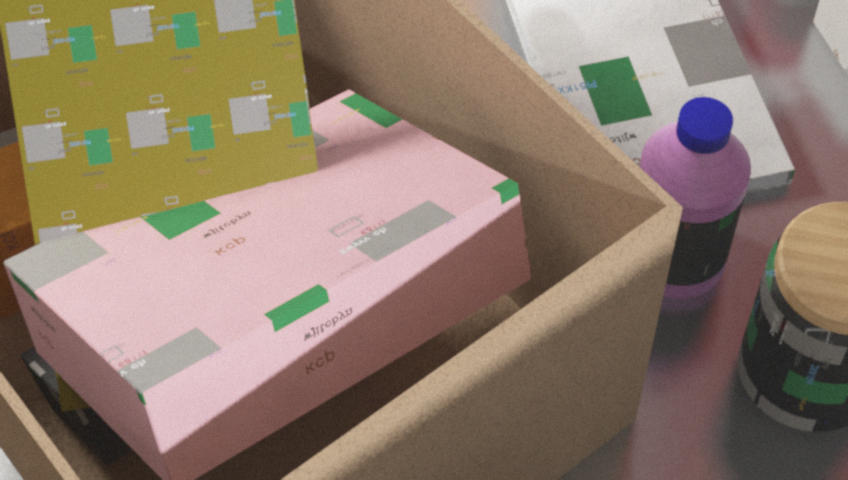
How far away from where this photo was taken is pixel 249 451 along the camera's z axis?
922 mm

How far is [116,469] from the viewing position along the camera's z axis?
36.10 inches

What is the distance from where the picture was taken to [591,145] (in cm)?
77.9

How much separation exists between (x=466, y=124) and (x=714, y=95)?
22.9 cm

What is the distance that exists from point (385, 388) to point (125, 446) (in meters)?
0.162

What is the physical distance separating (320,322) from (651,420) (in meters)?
0.263

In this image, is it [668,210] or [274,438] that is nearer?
[668,210]

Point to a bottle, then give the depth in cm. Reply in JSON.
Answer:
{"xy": [702, 188], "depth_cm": 89.2}

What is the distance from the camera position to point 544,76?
1053 mm

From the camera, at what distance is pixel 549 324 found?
0.741 metres

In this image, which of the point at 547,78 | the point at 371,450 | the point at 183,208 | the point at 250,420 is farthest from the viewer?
the point at 547,78

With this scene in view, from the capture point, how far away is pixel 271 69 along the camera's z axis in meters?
0.831

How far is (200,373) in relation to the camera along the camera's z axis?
0.723 m

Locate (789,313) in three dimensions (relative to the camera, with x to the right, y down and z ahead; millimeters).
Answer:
(194, 39, 847)

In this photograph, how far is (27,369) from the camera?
953 mm

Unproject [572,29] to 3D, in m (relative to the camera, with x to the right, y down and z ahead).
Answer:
(0.100, -0.142, 1.075)

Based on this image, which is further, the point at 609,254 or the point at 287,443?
the point at 287,443

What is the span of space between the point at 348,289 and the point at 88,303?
0.416 ft
